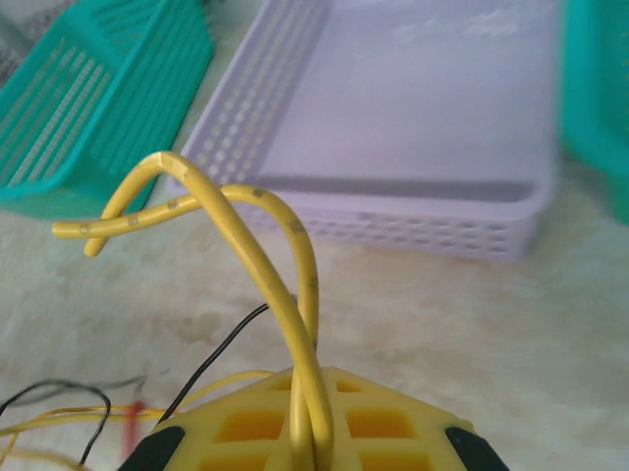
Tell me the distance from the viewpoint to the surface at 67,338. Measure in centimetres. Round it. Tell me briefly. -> It's 38 cm away.
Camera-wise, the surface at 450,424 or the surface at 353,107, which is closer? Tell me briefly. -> The surface at 450,424 is closer.
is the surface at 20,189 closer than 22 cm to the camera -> No.
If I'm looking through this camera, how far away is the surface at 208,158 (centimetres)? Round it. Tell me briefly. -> Looks like 32 cm.
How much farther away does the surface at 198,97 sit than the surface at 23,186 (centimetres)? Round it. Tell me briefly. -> Close to 16 cm.
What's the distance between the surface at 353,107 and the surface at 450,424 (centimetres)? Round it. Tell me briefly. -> That's roughly 34 cm.
